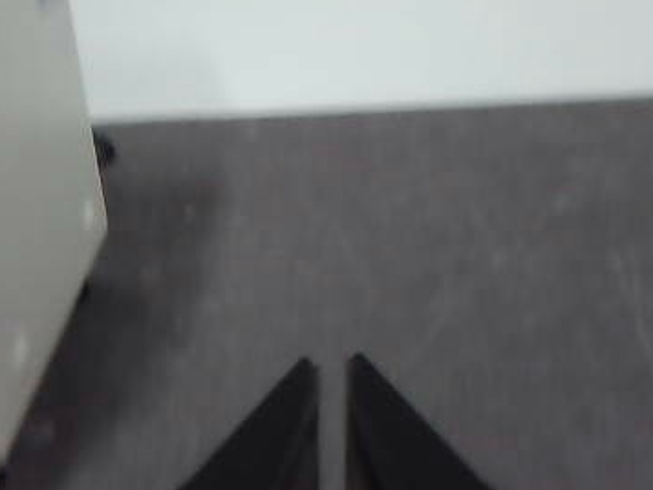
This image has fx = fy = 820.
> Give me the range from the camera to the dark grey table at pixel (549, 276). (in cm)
It's about 48.5 centimetres away.
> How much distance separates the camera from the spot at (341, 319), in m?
Its depth is about 0.452 metres.
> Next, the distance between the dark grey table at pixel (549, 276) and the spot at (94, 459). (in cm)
About 27.0 centimetres.
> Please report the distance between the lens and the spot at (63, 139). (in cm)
It's about 37.7 centimetres away.
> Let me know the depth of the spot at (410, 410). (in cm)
The depth is 10.4 centimetres.
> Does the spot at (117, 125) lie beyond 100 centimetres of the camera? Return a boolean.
False
